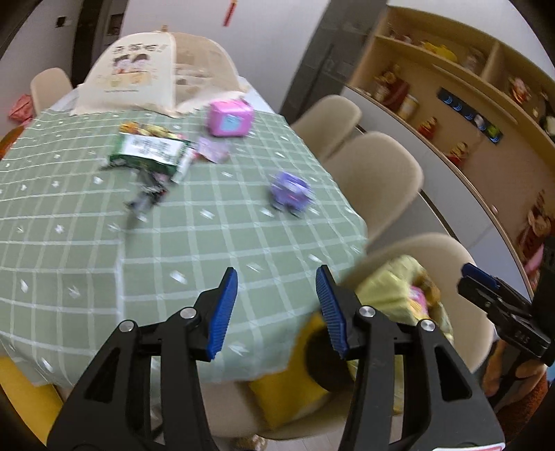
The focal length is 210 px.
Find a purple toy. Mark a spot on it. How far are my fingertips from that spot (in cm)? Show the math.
Where the fingertips would meet: pixel (274, 277), depth ≈ 13.1 cm
Purple toy: pixel (291, 193), depth ≈ 34.7 cm
Ahead = object depth - fingertip depth = 34.7 - 13.1 = 21.6 cm
Right of the fingertips ≈ 2.7 cm
Down from the fingertips ≈ -8.1 cm
Total distance = sqrt(ahead^2 + right^2 + down^2) = sqrt(21.6^2 + 2.7^2 + (-8.1)^2) = 23.2 cm
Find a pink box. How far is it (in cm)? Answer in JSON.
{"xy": [230, 118], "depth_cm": 42.9}
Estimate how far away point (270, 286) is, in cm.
26.5
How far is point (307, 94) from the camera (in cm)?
163.6
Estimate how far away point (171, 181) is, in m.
0.321
